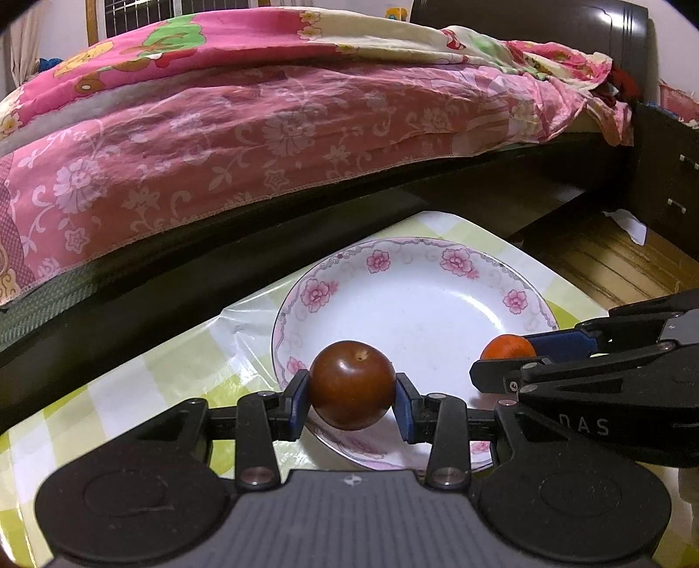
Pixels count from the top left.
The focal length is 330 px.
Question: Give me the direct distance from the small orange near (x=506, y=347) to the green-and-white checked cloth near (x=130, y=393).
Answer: 248 mm

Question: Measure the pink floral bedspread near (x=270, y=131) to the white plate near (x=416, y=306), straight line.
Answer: 172 mm

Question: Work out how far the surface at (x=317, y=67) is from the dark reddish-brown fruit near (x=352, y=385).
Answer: 266 mm

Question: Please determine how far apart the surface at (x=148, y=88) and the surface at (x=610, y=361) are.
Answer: 327 mm

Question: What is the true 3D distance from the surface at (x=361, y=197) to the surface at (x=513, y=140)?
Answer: 273 mm

